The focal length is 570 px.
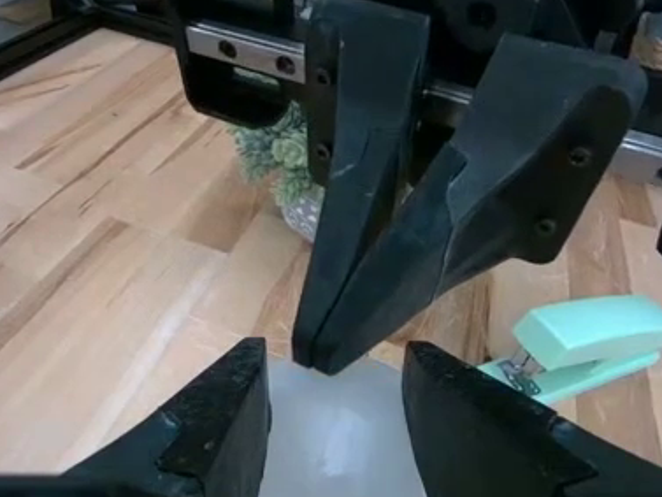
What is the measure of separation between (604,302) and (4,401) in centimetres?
29.9

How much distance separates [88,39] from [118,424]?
43.2 centimetres

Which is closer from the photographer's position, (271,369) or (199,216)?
(271,369)

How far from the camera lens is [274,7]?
0.537ft

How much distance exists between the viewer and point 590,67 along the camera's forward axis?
121 millimetres

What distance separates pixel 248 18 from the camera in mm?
166

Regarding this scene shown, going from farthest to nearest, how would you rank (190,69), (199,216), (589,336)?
(199,216)
(589,336)
(190,69)

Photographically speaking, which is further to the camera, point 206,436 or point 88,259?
point 88,259

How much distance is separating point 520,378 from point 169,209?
9.12 inches

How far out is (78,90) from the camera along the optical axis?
1.512ft

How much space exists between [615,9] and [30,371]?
26.3cm

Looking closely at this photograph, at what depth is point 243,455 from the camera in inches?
3.07

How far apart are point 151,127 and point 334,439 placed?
293 millimetres

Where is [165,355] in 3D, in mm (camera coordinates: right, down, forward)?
(-84, 54, 278)

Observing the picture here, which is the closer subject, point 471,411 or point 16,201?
point 471,411

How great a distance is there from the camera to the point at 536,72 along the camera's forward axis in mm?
124

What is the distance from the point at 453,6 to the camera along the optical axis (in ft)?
0.472

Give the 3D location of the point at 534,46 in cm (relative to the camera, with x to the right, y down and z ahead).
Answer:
(4.2, -4.2, 12.6)

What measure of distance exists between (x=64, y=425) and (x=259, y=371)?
192 millimetres

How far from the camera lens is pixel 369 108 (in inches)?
5.13

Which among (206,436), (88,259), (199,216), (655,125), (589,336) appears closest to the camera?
(206,436)

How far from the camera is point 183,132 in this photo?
442 mm

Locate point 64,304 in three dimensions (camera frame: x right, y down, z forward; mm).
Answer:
(-143, 30, 288)
